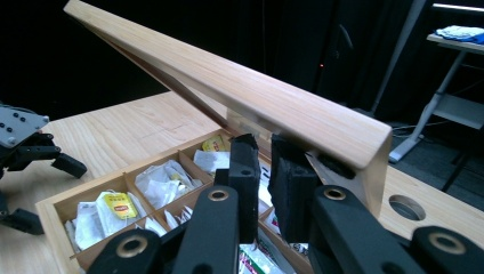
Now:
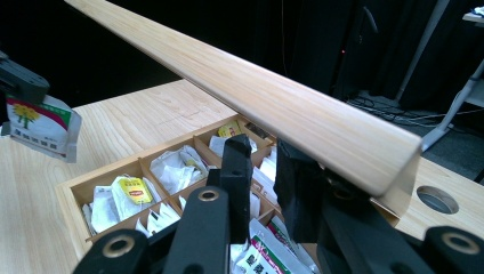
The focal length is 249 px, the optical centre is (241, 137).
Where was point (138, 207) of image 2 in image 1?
[123, 222]
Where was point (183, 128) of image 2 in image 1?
[167, 142]
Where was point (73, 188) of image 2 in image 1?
[56, 205]
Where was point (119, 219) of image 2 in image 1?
[104, 235]
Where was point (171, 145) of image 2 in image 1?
[156, 160]
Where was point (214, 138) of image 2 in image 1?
[198, 152]
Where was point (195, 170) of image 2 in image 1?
[180, 184]
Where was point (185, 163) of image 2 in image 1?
[170, 178]
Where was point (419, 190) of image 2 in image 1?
[391, 199]
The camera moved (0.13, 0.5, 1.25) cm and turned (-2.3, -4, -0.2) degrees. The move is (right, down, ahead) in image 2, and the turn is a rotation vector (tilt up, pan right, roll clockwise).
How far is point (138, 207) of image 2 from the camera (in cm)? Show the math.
Same point in image 1: (123, 222)
Lens distortion: small
With the camera's turn undone = (123, 222) rotated by (2.3, 4, 0.2) degrees = (145, 208)
Parallax in x = 145 − 138 = 7 px, too small to triangulate
Estimated depth ≈ 23.3 cm
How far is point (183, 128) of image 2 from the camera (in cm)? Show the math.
Same point in image 1: (167, 142)
Lens distortion: small
With the camera's turn undone = (167, 142) rotated by (2.3, 4, 0.2) degrees = (186, 132)
Parallax in y = 132 − 128 = 4 px, too small to triangulate
Estimated depth ≈ 44.4 cm
